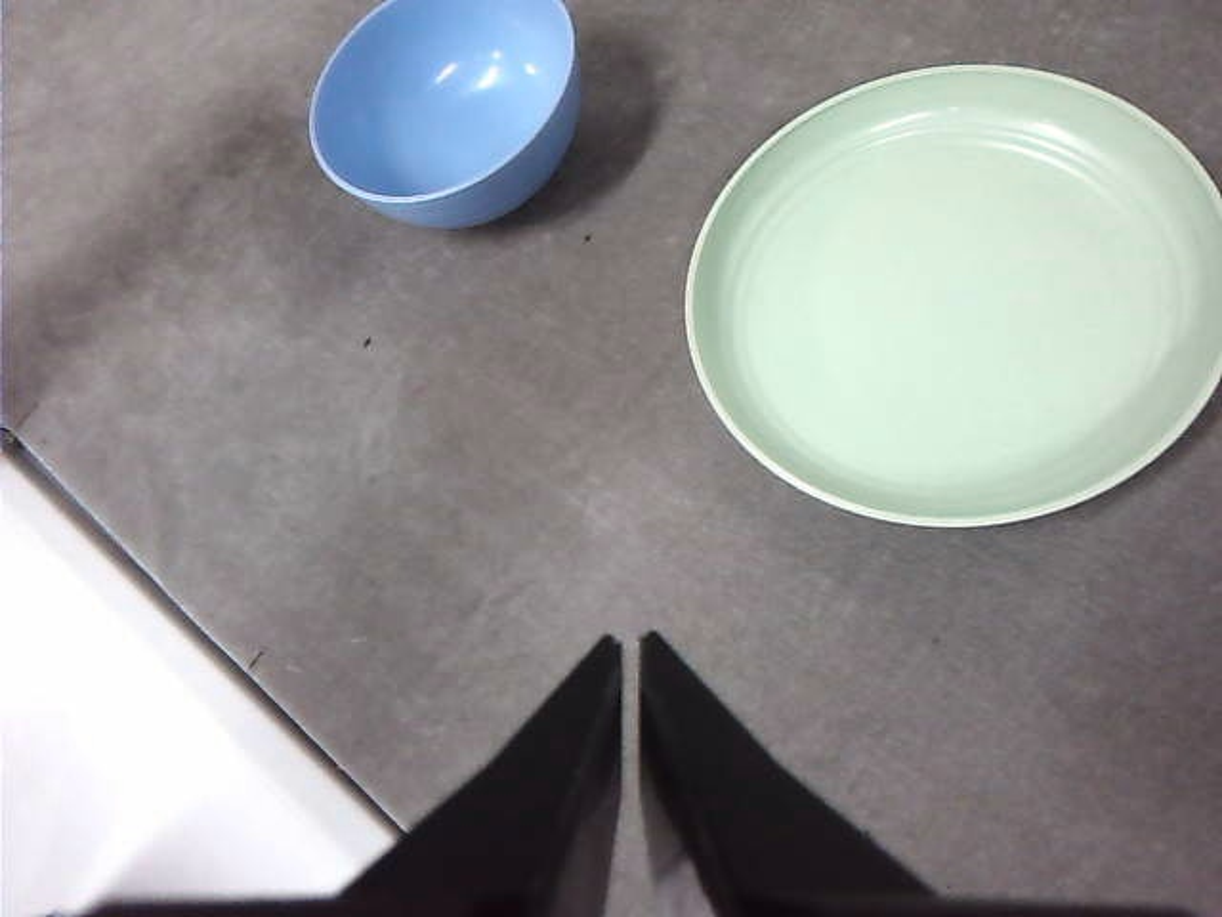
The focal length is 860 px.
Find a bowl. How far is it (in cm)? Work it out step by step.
Pixel: (443, 109)
Edge pixels: (310, 114), (575, 114)
Size in pixels = 575 - 310 = 265 px
Real size: about 13.1 cm
Depth = focal length * real size / size in pixels = 860 * 13.1 / 265 = 42.5 cm
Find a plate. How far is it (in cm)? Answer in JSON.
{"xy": [957, 277], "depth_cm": 35.3}
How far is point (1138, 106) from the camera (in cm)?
36.2
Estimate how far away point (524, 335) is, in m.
0.407
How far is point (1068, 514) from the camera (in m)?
0.315
